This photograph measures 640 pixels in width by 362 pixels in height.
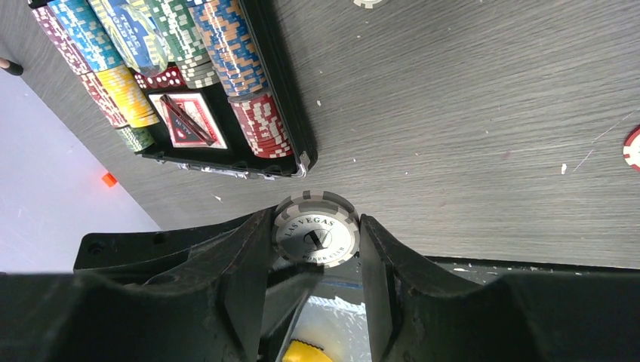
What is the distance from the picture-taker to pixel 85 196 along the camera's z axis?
684 mm

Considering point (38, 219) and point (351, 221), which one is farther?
point (38, 219)

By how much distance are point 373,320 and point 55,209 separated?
0.768m

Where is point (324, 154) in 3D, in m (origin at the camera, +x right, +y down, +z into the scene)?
(0.002, -0.027, 0.321)

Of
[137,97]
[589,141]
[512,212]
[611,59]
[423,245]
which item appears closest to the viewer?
[611,59]

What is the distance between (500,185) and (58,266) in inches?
30.76

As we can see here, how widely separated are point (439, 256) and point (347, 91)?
0.636 feet

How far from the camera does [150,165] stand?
54.1 cm

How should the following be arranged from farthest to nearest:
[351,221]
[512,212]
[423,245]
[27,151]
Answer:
[27,151], [423,245], [512,212], [351,221]

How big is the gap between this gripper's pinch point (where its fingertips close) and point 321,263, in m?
0.021

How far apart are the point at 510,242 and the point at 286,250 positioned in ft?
0.717

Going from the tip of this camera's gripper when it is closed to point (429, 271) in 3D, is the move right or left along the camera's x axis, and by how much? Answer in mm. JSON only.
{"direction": "right", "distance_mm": 29}

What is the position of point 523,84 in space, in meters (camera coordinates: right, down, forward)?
(0.122, -0.059, 0.196)

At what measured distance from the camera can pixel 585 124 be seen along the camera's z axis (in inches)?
7.61

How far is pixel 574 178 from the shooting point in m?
0.216

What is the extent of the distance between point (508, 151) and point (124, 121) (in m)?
0.408

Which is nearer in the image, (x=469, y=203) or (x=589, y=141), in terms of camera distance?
(x=589, y=141)

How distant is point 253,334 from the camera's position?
10.8 cm

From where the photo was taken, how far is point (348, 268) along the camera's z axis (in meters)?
0.437

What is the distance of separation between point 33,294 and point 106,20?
1.176 ft

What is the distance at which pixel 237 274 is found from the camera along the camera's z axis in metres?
0.086

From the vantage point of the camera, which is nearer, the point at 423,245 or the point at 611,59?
the point at 611,59

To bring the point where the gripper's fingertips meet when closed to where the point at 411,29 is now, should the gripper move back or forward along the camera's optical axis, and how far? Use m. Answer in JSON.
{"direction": "forward", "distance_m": 0.058}

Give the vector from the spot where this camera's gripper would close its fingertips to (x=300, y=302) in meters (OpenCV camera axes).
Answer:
(-0.008, 0.041, 0.008)

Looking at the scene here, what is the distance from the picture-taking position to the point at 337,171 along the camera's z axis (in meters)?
0.326

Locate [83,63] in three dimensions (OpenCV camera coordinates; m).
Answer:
(-0.259, -0.129, 0.351)

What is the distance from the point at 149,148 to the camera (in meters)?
0.424
